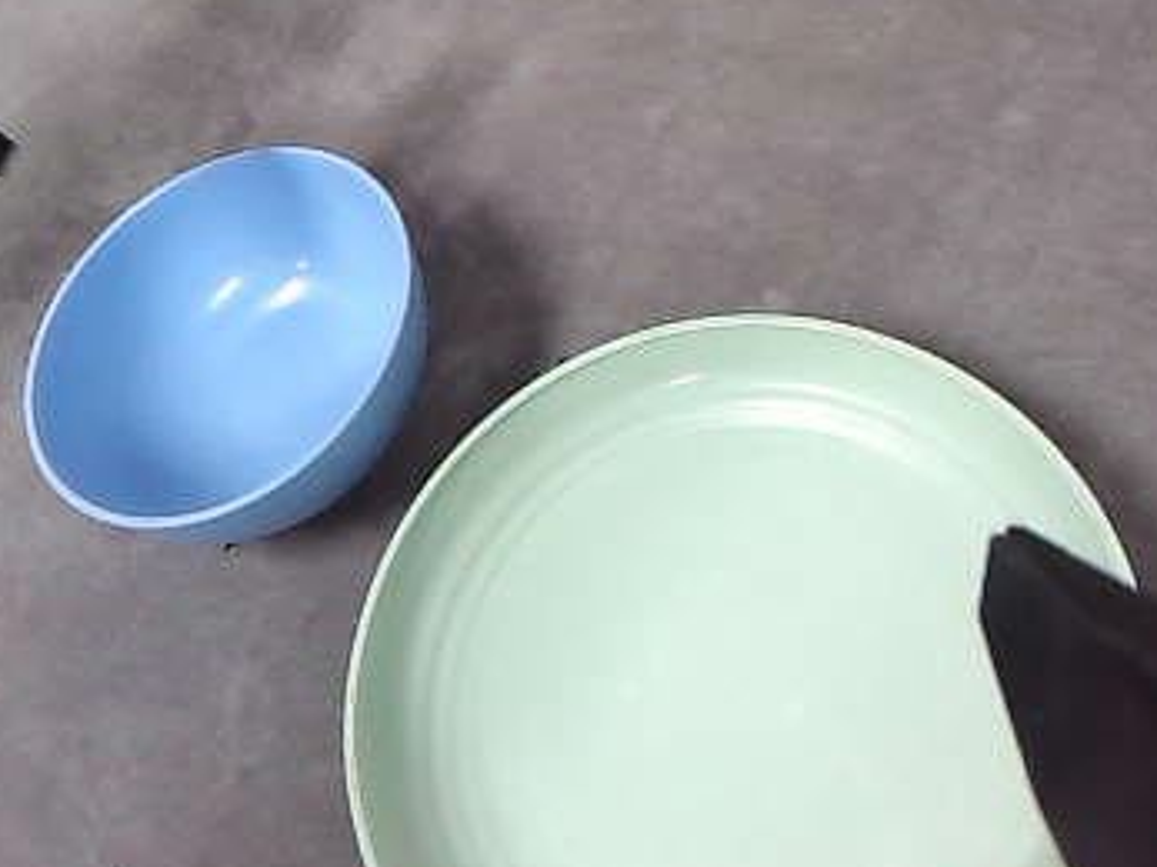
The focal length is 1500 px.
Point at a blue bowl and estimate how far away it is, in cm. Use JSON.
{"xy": [228, 355], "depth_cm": 51.3}
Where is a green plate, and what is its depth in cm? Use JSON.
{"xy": [681, 758], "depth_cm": 38.2}
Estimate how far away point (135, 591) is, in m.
0.485
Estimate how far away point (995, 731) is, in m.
0.358
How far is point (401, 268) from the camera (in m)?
0.456
